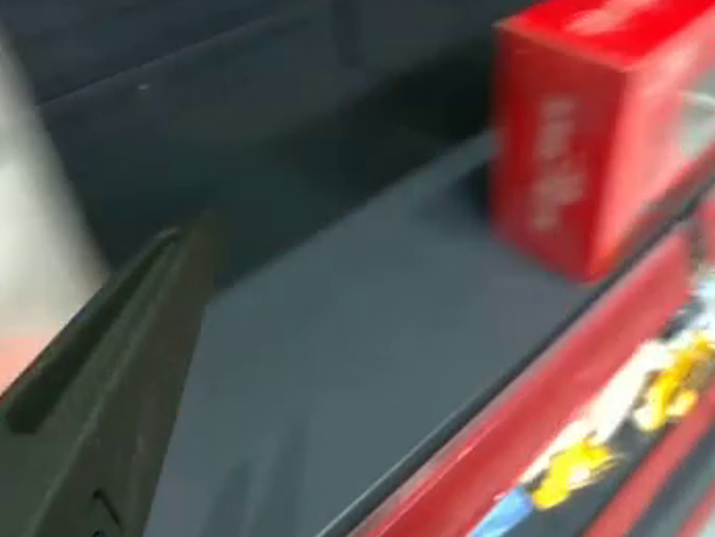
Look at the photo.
<question>farther from camera: point (670, 23) or point (38, 86)?</question>
<answer>I think point (38, 86).</answer>
<question>Find the depth of point (154, 297).</question>
<answer>It's about 10.5 cm away.</answer>
<question>How far does the camera sit from point (305, 504)?</question>
<answer>I'd say 28.4 cm.</answer>
